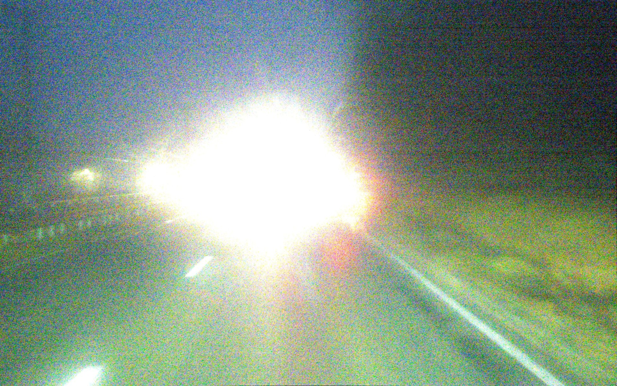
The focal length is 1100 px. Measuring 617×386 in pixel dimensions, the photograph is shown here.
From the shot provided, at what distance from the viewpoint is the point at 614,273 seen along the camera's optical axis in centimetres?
1353

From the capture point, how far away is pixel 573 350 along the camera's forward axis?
9162 mm

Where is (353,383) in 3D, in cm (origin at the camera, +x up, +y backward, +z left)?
(-141, -803, -34)

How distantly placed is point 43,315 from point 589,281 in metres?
6.75

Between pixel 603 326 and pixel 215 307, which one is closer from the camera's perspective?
pixel 603 326

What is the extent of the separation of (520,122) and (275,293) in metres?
21.6

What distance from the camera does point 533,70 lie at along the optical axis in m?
32.8

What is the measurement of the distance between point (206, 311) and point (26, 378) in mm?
3913

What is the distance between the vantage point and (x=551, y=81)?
31.0 m

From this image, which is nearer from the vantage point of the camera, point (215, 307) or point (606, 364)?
point (606, 364)

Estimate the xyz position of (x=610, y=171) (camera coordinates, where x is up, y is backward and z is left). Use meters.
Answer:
(0.40, -25.14, -6.94)

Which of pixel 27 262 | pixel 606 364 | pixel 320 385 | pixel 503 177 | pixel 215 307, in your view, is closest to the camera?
pixel 320 385

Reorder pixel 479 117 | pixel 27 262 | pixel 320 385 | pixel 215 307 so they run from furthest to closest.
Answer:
pixel 479 117 > pixel 27 262 > pixel 215 307 > pixel 320 385

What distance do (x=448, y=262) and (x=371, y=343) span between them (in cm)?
711

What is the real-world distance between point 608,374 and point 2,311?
7462 millimetres

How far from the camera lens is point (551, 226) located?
751 inches

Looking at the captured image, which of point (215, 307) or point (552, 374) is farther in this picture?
point (215, 307)

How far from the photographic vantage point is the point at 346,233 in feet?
97.6

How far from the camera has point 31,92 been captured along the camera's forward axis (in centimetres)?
3339

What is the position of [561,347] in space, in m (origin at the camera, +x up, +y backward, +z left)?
(-1.37, -9.58, -2.22)

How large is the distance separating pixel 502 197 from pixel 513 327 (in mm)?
16417

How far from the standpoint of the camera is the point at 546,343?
9995 millimetres

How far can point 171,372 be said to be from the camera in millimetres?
8365
